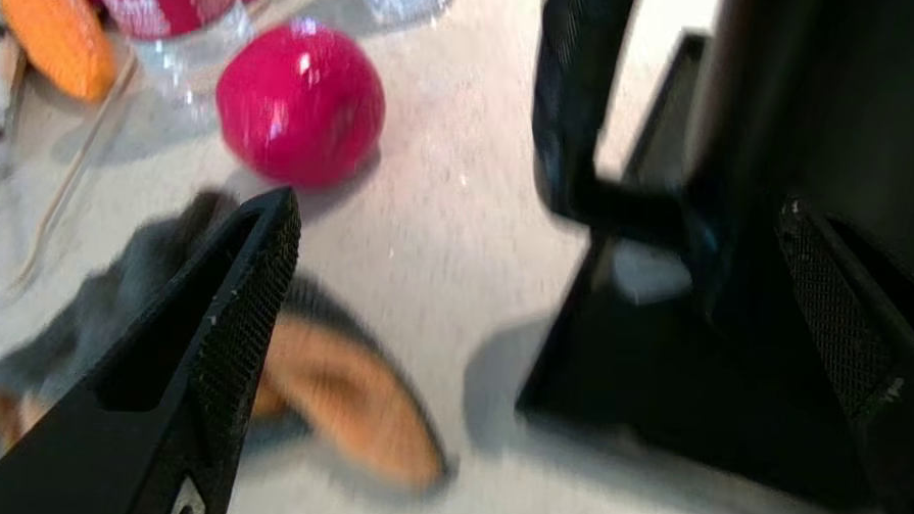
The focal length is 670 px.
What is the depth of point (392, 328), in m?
0.304
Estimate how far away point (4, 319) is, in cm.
32.3
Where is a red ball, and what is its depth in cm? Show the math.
Position in the image: (301, 95)
Edge pixels: (240, 51), (365, 159)
Size in the image = √((365 - 240)² + (159 - 51)²) = 165 px
True size ≈ 7.6 cm
Depth = focal length · true size / size in the image = 670 · 7.6 / 165 = 30.9 cm
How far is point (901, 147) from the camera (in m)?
0.167
